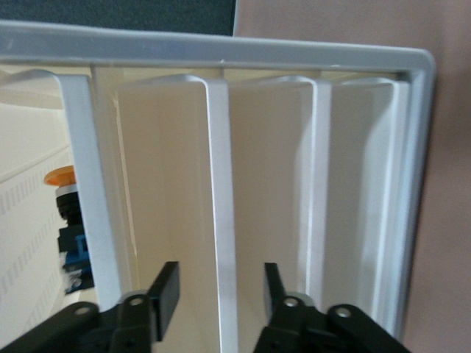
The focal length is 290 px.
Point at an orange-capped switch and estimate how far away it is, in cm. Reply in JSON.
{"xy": [62, 180], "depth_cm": 18.4}
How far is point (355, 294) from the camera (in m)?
0.260
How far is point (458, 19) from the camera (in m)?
0.180
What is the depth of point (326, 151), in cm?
18.7
